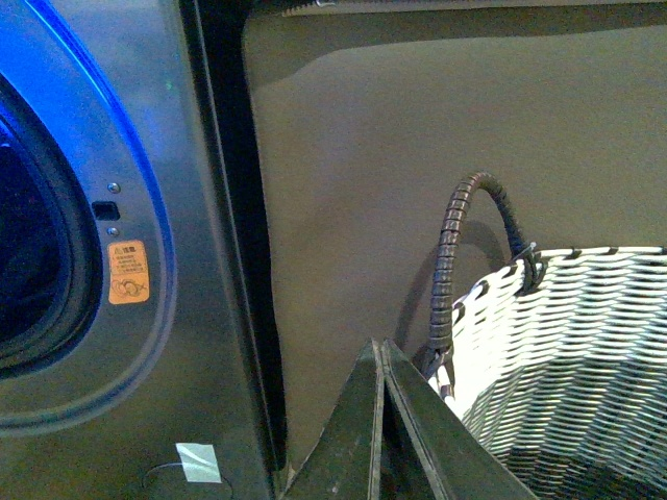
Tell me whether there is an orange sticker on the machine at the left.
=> Yes, there is an orange sticker on the machine.
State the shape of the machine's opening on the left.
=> The opening is round.
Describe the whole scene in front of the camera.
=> A silvery-grey machine with a round opening, lit blue, stands at the left beside a plain grey panel. On the right is a woven basket in a pale and dark pattern with a dark wrapped handle. A dark, pointed gripper reaches up from the bottom of the view.
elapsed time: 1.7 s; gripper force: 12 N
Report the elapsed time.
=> 1.7 s
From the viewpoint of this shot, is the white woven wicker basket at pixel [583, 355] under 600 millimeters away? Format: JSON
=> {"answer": true}
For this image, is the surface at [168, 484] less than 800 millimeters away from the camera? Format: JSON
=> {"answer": true}
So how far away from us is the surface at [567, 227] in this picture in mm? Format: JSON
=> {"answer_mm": 335}
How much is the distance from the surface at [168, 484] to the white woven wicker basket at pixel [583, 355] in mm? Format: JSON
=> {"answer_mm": 494}
